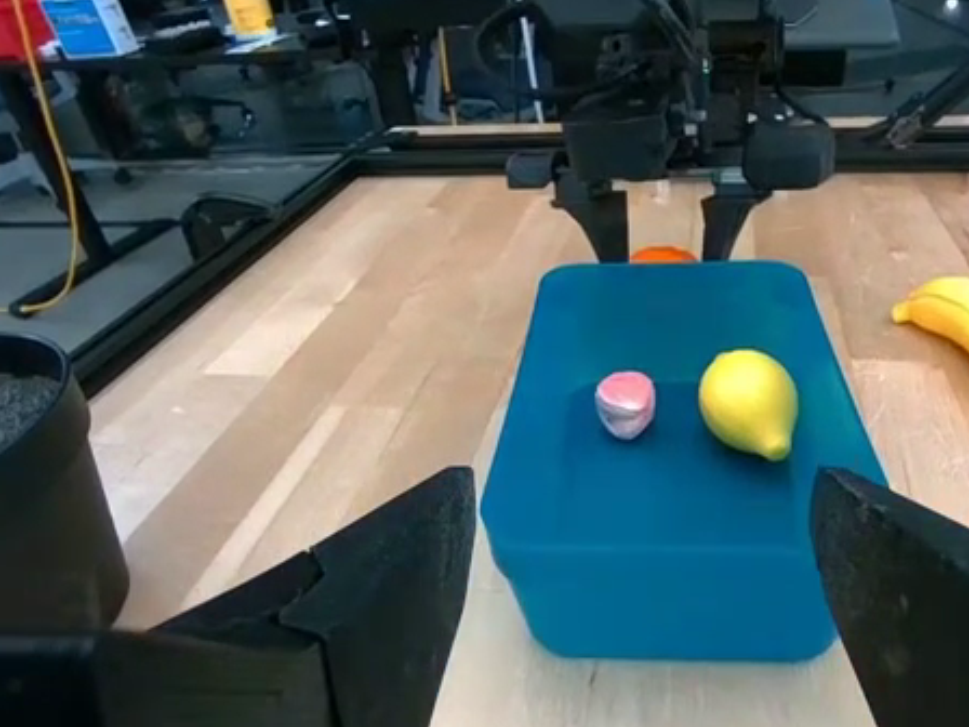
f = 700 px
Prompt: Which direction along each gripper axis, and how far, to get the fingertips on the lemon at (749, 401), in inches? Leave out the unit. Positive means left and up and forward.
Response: [-2.4, -2.2, 7.3]

